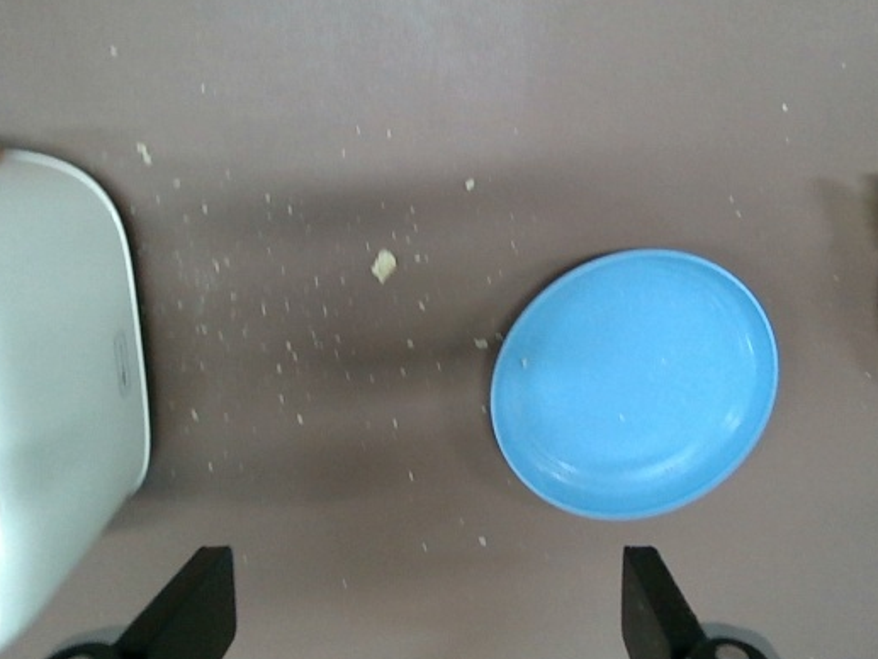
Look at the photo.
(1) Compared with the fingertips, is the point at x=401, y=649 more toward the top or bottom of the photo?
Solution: Bottom.
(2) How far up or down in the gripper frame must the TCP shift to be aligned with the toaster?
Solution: 23 mm up.
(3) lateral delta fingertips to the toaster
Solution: 189 mm left.
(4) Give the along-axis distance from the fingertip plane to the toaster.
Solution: About 134 mm.
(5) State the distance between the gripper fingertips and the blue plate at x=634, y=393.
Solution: About 325 mm.
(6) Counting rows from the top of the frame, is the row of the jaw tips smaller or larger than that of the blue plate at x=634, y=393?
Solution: Larger.
